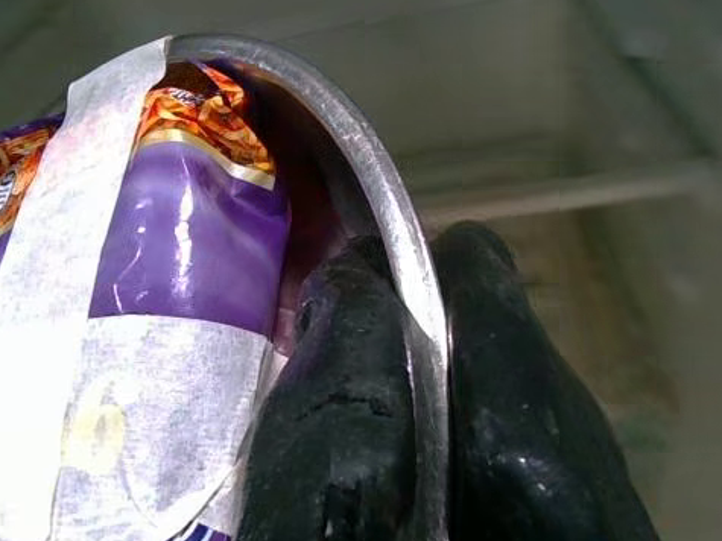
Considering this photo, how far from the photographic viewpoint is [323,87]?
0.354ft

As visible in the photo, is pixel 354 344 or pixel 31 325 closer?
pixel 354 344

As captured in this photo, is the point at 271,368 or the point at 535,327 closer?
the point at 535,327

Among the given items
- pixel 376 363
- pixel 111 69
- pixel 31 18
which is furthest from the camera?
pixel 31 18

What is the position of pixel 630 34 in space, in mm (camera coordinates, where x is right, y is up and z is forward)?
(157, 138, 351)

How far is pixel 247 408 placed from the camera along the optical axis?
0.324 feet

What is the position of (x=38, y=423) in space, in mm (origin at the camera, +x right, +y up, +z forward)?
(-50, -24, 99)

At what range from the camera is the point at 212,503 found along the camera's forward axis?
0.301 feet

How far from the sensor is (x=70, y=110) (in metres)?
0.131

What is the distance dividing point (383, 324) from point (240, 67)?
0.234 ft

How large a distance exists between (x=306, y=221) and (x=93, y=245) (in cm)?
4.0

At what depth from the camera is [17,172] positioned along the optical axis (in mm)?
132

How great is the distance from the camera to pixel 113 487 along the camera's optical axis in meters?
0.092

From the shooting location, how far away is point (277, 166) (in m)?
0.122

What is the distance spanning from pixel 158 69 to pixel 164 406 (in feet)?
0.214

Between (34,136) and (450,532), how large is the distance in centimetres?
12.3

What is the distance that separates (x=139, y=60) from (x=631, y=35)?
0.318 meters

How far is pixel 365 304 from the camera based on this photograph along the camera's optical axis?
0.240 feet

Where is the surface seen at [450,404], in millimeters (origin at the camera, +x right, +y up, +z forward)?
(10, -15, 70)

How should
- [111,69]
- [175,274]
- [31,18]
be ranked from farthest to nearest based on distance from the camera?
[31,18]
[111,69]
[175,274]

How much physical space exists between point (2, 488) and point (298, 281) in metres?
0.058

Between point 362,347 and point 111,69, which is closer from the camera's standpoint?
point 362,347

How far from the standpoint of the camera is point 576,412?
6.1cm
